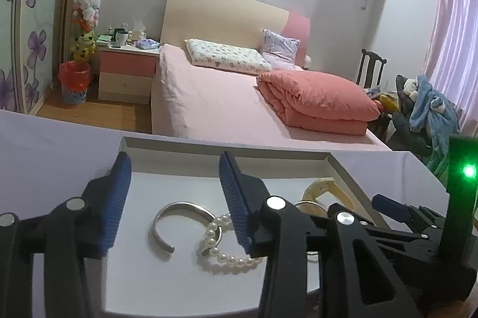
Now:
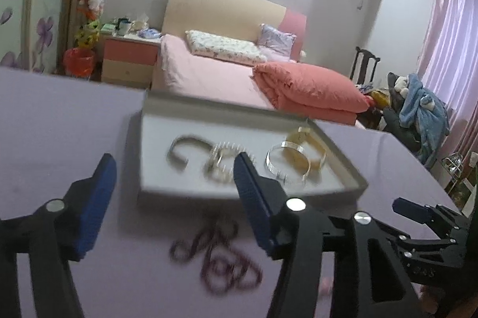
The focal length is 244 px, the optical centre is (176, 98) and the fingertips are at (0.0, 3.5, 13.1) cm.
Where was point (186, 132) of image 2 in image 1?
[176, 198]
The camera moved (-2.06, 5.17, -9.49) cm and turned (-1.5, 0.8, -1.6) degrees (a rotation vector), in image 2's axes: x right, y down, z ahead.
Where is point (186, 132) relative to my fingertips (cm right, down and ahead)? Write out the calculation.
Match in image 1: (176, 198)
Lens distortion: small
Without the rotation = (176, 198) rotated by (1.5, -0.8, 1.6) degrees = (170, 191)
Disparity in y = 191 - 132 = 59 px
Pixels from centre = 191 - 98 = 93 px
Depth = (focal length · move down - pixels from centre · move ahead) / disparity = (244 · 5.17 - 93 · (-9.49)) / 59 = (1261.48 - (-882.57)) / 59 = 2144.05 / 59 = 36.3 cm
Right of the camera = (x - centre x) · depth / focal length = (186 - 176) · 36.3 / 244 = 1.5 cm
Down from the camera = (y - centre y) · depth / focal length = (132 - 98) · 36.3 / 244 = 5.1 cm
Offset = (right, down, depth) - fingertips = (1.5, 5.1, 36.3) - (0.0, 3.5, 13.1) = (1.5, 1.6, 23.2) cm
Between the fingers? no
